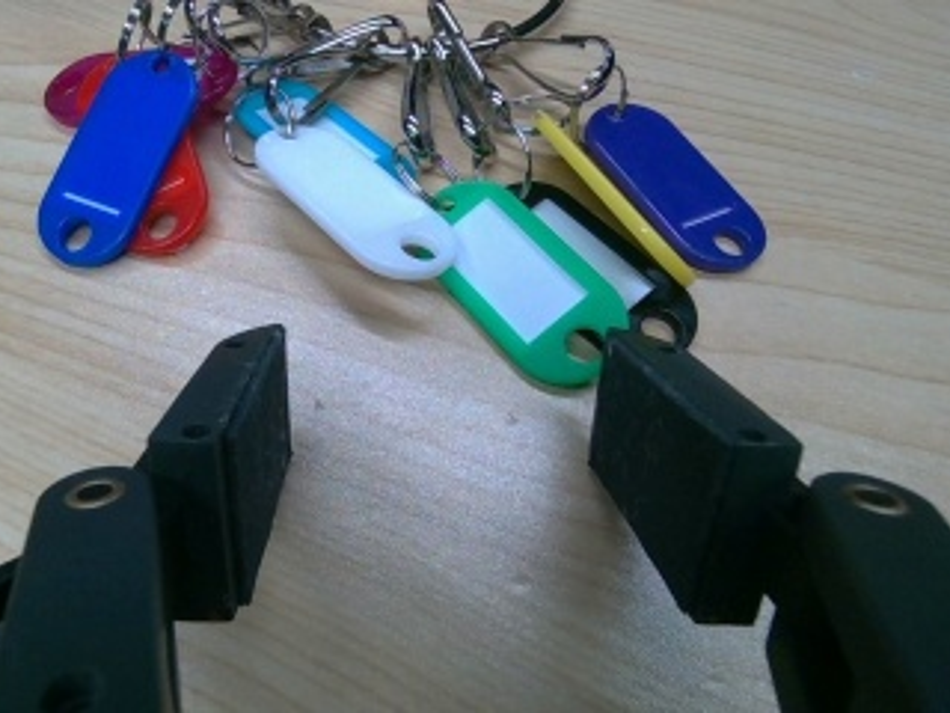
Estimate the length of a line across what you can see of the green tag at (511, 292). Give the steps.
Actual span ≈ 2.2 cm
Opposite edges: (481, 323), (563, 241)
Span in pixels = sqrt((563 - 481)^2 + (323 - 241)^2) = 116 px
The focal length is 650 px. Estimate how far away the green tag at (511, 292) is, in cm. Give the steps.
Distance from the camera = focal length * actual span / span in pixels = 650 * 2.2 / 116 = 12.3 cm
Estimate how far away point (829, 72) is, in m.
0.16
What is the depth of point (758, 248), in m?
0.13
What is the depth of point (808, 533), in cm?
6.3
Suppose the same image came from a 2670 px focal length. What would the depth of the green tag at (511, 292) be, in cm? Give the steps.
Distance from the camera = focal length * actual span / span in pixels = 2670 * 2.2 / 116 = 50.6 cm
